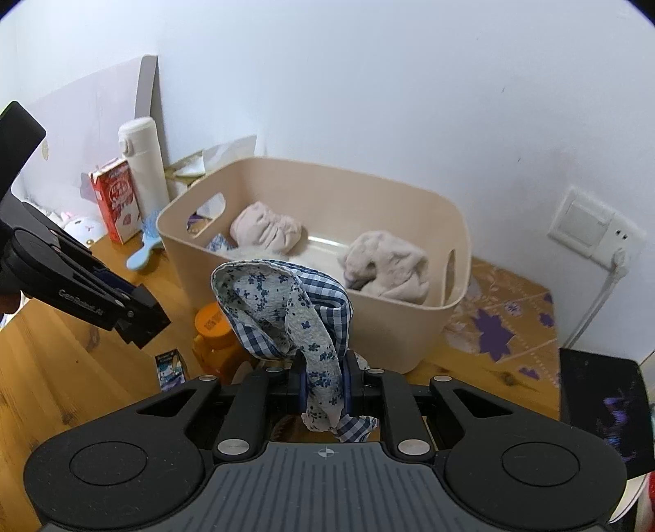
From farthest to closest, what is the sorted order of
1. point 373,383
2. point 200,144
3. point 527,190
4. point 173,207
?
point 200,144 → point 527,190 → point 173,207 → point 373,383

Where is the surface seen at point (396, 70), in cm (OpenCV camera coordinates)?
(9.2, -27.7, 32.1)

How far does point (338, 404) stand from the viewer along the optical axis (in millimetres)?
113

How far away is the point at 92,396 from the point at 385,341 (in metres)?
0.296

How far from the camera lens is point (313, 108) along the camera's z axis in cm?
40.4

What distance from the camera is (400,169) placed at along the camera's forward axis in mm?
409

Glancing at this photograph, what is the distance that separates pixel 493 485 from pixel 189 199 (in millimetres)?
341

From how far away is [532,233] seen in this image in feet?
1.193

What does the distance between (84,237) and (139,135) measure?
31.1 cm

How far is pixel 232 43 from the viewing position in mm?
370

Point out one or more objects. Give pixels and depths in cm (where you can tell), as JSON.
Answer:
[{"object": "bin", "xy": [409, 327], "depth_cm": 21.1}, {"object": "wall socket", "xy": [593, 228]}]

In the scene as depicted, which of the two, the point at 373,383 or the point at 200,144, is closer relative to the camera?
the point at 373,383

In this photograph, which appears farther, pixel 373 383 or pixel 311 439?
pixel 311 439

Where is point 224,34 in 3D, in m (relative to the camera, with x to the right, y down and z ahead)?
(-0.172, -0.417, 0.362)

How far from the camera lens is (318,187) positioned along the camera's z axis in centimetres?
37.3

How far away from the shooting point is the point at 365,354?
0.252 meters

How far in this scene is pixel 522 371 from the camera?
0.931 feet

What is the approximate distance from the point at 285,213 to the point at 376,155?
15.8 centimetres
